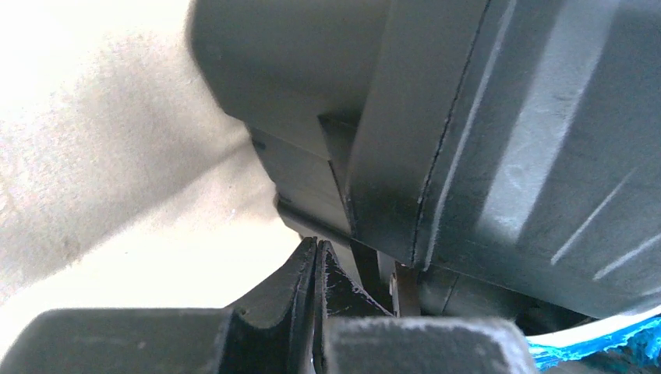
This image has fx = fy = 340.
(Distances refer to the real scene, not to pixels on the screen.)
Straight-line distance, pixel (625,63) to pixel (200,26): 121mm.
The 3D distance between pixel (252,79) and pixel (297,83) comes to 20mm.
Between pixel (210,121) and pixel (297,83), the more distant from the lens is pixel (210,121).
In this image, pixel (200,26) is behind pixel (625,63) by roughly 57mm.
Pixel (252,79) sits 114mm from the camera.
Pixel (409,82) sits 71mm from the camera.
